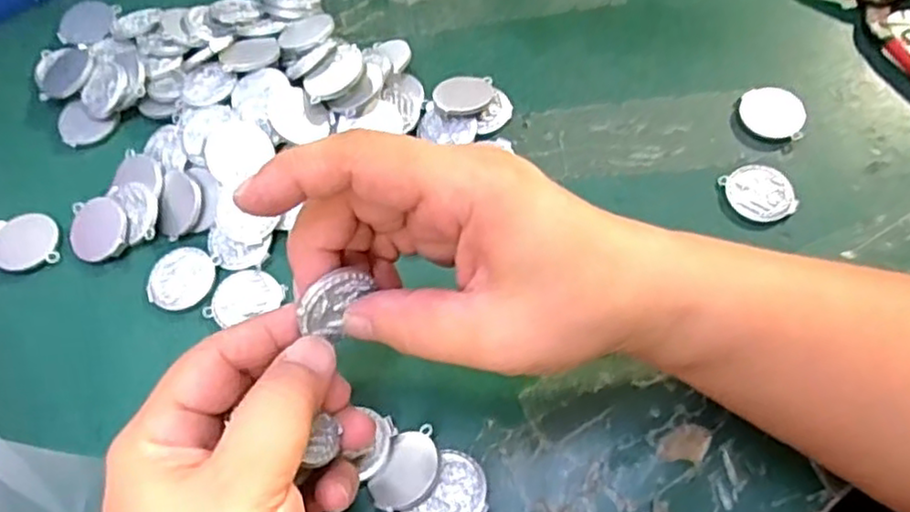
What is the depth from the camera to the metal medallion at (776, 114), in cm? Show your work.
Edges: (737, 113), (806, 113)
Physical span across the line of sight ~ 3.4 cm
Span in pixels = 806 - 737 = 69 px
Focal length ~ 700 px
Depth = focal length * physical span / span in pixels = 700 * 3.4 / 69 = 34.5 cm
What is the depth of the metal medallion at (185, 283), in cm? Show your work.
Edges: (147, 279), (215, 279)
Physical span across the line of sight ~ 3.0 cm
Span in pixels = 215 - 147 = 68 px
Depth = focal length * physical span / span in pixels = 700 * 3.0 / 68 = 30.9 cm
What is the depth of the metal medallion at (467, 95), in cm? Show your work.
Edges: (431, 94), (494, 94)
Physical span across the line of sight ~ 3.1 cm
Span in pixels = 494 - 431 = 63 px
Depth = focal length * physical span / span in pixels = 700 * 3.1 / 63 = 34.4 cm
